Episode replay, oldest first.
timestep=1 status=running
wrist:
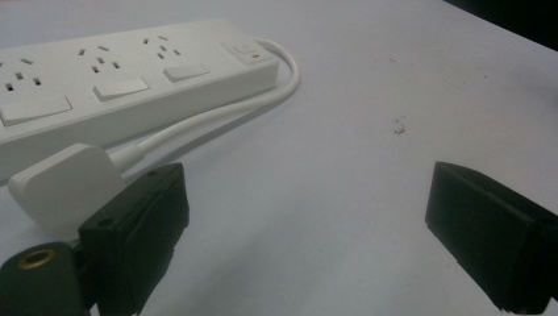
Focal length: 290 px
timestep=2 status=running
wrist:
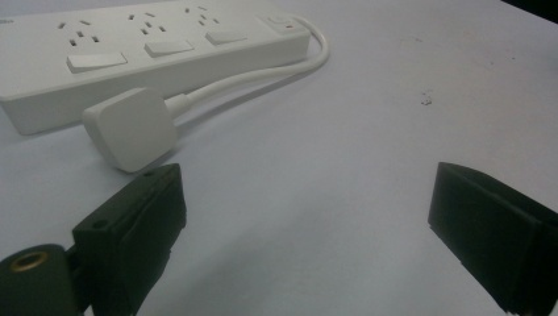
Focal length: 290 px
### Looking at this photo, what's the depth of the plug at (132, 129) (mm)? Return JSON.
{"estimate_mm": 140}

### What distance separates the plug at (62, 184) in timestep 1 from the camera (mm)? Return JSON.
{"estimate_mm": 122}

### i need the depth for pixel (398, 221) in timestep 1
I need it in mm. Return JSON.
{"estimate_mm": 182}

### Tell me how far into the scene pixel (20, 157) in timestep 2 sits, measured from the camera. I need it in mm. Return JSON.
{"estimate_mm": 146}

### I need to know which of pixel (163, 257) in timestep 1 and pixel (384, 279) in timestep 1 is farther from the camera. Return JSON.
{"estimate": "pixel (384, 279) in timestep 1"}

